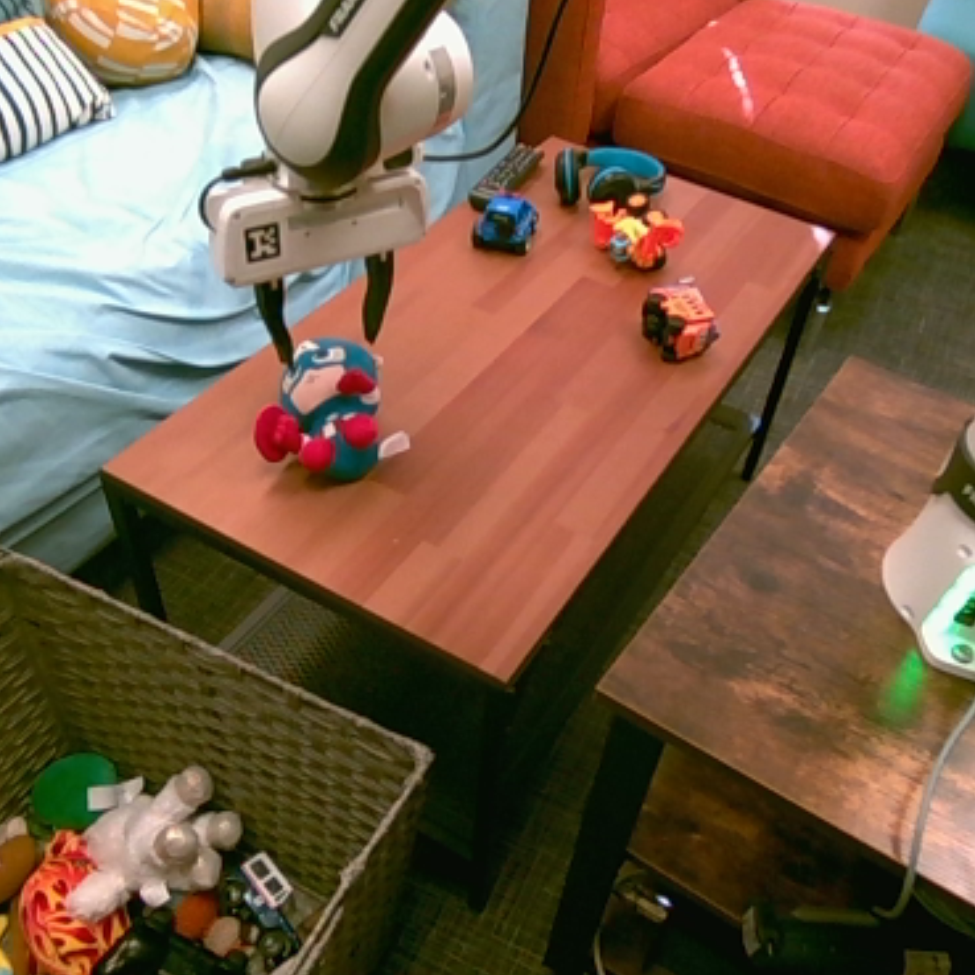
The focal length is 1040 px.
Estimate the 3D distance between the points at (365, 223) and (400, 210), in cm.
3.5
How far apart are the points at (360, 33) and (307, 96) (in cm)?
5.7
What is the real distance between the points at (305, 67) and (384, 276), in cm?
29.6
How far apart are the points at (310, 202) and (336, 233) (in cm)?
4.4
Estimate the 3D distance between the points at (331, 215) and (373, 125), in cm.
20.4
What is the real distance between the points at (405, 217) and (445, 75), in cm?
19.3
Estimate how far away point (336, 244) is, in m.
0.905
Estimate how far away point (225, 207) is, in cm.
83.6
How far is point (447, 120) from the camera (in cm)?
77.6
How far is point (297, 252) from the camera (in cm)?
88.8
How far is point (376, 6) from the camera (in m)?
0.634
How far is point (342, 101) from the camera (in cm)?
67.4
